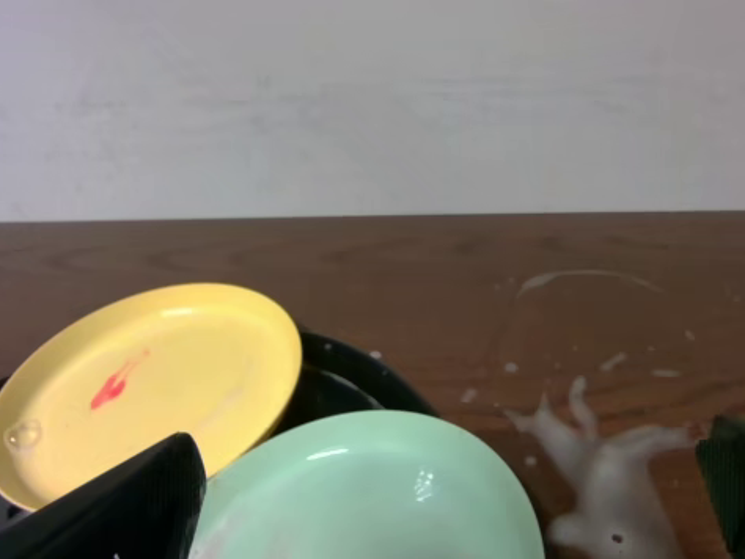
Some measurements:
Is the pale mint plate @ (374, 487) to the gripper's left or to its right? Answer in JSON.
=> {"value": "left"}
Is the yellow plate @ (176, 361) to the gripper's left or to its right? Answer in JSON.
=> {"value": "left"}
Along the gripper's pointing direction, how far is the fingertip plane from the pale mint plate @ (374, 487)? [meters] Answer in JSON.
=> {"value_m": 0.132}
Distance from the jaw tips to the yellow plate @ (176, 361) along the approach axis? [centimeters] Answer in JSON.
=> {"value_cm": 23.3}
